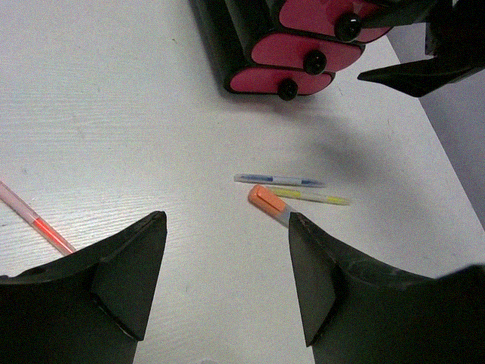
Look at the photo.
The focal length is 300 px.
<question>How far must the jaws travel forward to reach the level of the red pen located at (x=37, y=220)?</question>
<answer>2.2 inches.</answer>
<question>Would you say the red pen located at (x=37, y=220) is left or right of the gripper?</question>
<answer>Left.</answer>
